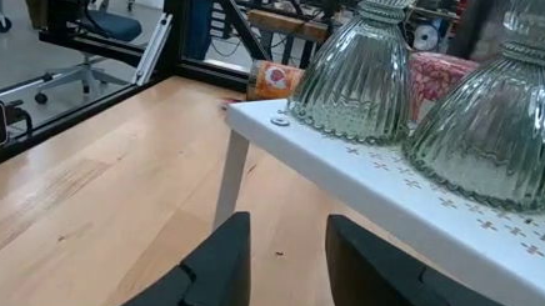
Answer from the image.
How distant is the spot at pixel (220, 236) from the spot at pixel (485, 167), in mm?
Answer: Estimated: 122 millimeters.
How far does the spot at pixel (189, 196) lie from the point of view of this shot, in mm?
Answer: 409 millimeters.
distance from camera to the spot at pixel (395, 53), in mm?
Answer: Approximately 196 millimeters.
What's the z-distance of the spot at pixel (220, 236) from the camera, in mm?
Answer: Looks like 88 millimeters.
